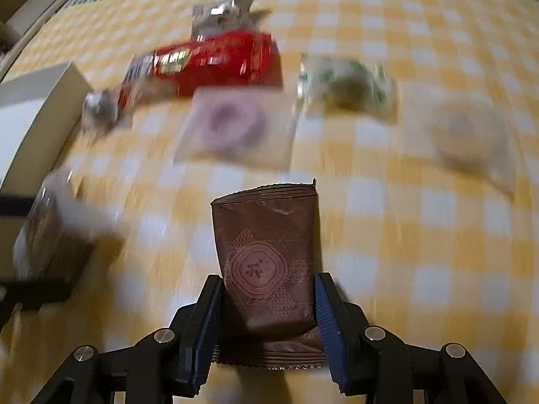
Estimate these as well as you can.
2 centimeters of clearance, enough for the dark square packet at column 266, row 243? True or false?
False.

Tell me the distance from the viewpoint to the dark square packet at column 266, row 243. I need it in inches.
4.5 inches.

